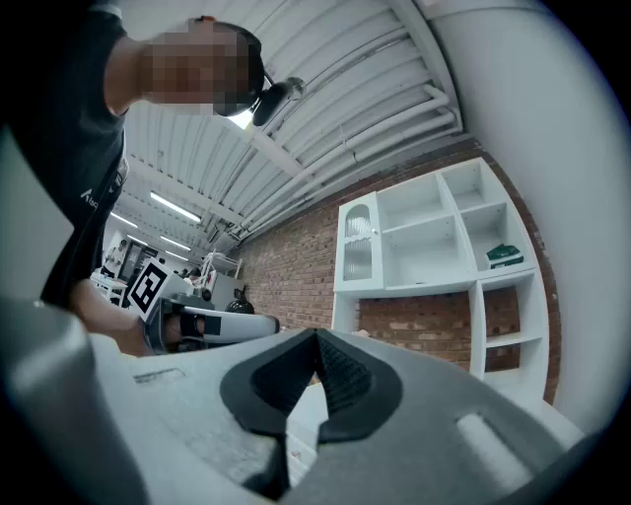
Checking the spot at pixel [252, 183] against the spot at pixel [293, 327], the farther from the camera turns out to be the spot at pixel [252, 183].
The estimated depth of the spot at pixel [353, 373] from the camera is 0.2 ft.
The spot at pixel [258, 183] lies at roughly 7.8 ft from the camera.
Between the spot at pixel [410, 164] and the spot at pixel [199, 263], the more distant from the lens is the spot at pixel [199, 263].
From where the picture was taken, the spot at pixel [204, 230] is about 13.4 ft away.
